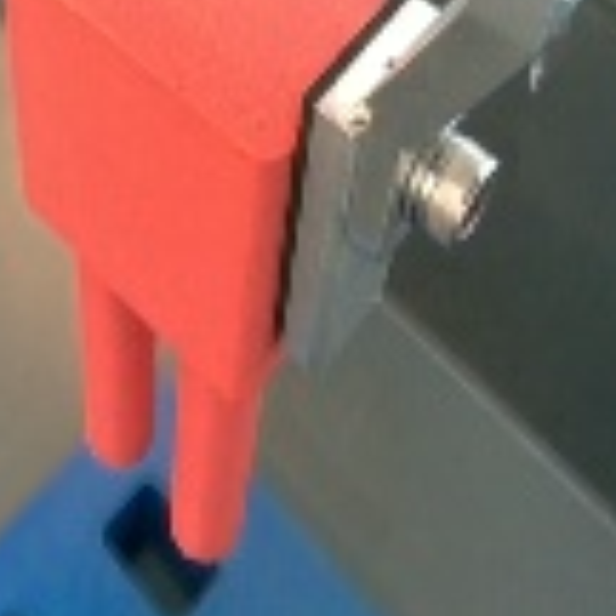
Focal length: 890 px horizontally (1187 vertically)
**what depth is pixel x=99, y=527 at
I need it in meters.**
Approximately 0.345 m

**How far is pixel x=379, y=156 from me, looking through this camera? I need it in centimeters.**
Approximately 11.2 cm

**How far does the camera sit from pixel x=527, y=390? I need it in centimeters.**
Approximately 44.8 cm

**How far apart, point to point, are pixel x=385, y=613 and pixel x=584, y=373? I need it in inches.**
Approximately 4.7 in

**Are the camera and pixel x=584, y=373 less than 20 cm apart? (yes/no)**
No

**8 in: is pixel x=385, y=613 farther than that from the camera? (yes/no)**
Yes

